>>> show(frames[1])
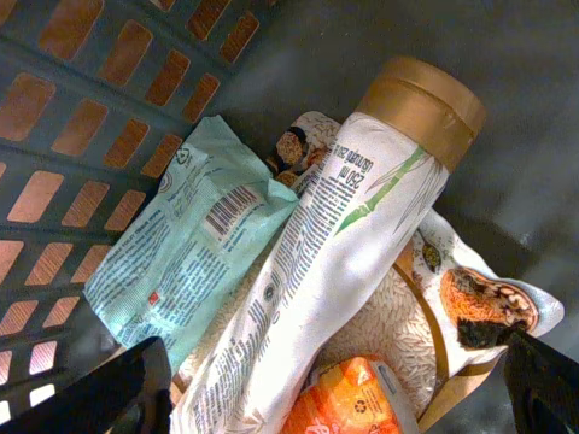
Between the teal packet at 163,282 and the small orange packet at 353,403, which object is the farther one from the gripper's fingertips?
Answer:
the teal packet
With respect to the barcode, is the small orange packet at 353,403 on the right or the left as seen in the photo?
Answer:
right
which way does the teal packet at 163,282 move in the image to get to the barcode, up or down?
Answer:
up
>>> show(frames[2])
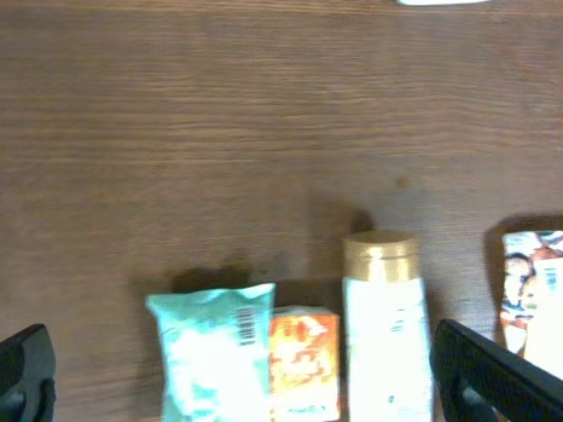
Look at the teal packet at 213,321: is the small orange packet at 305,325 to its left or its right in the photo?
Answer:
right
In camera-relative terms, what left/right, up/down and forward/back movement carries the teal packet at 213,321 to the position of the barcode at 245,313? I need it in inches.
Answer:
0.8 inches right, then 0.1 inches up, then 0.1 inches forward
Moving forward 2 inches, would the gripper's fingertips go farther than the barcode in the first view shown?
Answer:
no
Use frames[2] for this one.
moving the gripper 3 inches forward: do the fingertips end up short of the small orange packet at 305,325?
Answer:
yes
